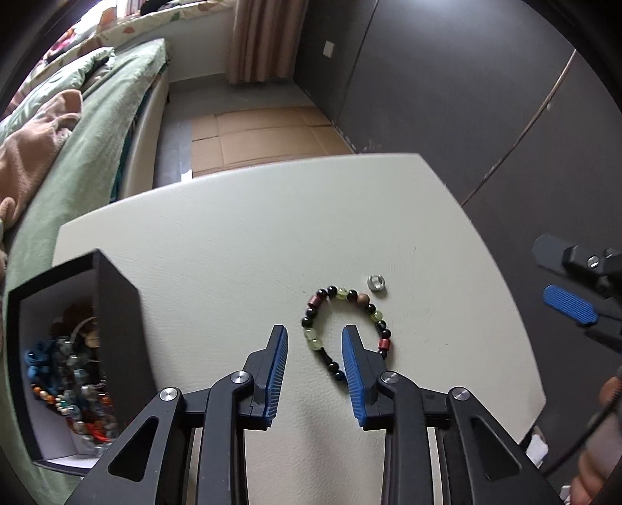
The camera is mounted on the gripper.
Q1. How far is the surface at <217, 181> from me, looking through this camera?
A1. 0.192 meters

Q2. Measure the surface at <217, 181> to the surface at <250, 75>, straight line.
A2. 1.422 meters

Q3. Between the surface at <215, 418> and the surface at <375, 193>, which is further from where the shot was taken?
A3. The surface at <375, 193>

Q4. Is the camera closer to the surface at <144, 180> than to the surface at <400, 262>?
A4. No

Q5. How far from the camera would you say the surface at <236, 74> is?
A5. 1.004 meters

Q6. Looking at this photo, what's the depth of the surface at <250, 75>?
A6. 1.054 meters

